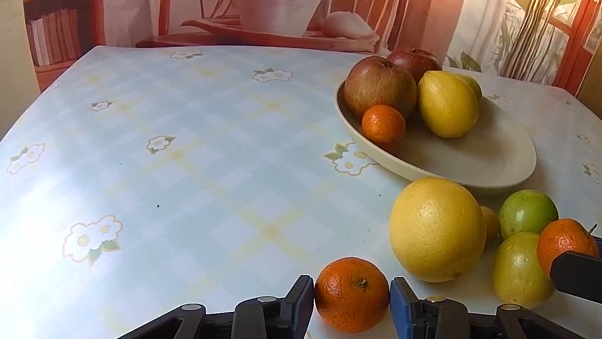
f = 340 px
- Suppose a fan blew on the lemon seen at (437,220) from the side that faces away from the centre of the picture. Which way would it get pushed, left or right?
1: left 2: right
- 1: left
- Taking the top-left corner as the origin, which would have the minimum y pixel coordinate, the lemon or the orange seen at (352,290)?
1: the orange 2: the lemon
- 2: the lemon
